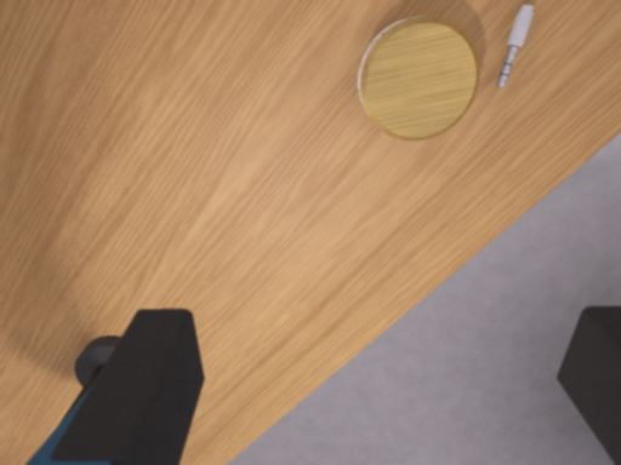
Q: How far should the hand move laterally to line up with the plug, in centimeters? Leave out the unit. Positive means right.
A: 13.5
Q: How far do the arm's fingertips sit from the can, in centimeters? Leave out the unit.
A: 25.4
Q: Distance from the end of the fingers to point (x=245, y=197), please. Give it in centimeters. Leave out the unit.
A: 30.5
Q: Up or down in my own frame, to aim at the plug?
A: up
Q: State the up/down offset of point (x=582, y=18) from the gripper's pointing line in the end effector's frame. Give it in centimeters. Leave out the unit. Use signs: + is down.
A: -5.6
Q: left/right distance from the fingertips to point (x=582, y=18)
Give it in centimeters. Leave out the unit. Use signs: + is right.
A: 18.5
